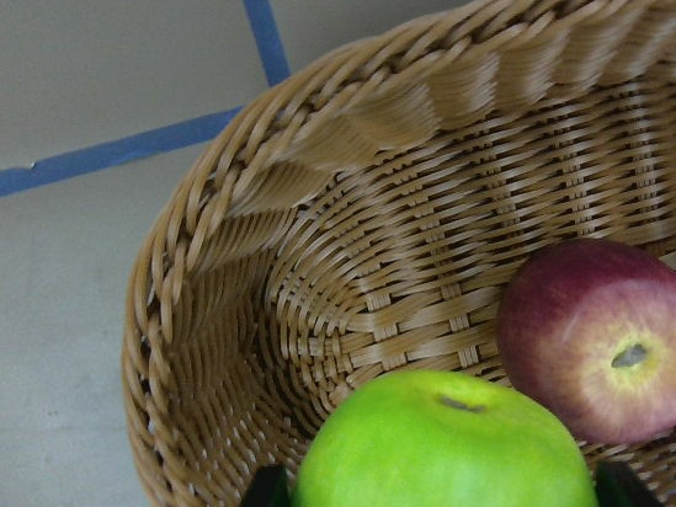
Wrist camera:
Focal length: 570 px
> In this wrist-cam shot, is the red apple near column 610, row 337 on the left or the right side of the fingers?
right
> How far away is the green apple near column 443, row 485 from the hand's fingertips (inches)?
approx. 1.1 in
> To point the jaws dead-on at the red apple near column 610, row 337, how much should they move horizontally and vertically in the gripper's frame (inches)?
right by 2.3 in, then up by 1.3 in
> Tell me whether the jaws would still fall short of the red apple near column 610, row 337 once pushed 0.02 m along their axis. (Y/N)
Y
